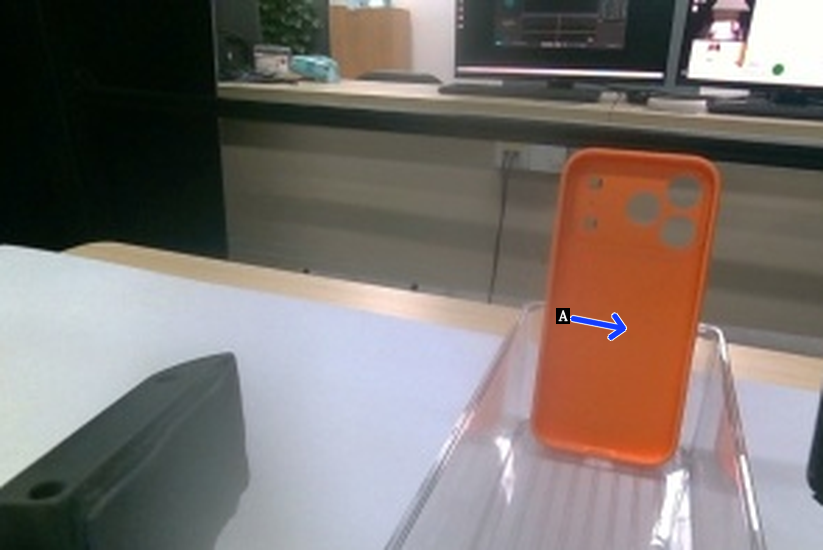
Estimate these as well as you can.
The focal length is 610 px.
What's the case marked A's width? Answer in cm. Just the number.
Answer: 7.5
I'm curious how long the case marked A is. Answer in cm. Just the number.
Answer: 15.3
